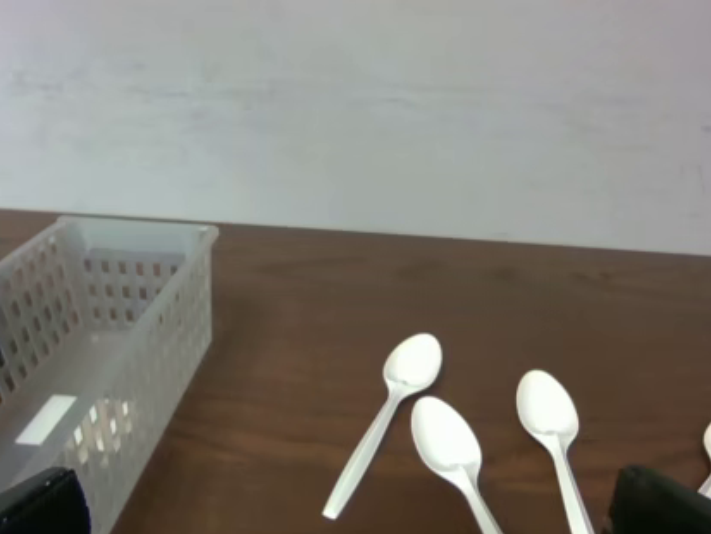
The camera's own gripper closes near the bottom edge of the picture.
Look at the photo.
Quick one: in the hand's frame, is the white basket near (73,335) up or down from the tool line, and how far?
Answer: down 12.0 cm
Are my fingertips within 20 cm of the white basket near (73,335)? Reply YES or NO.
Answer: NO
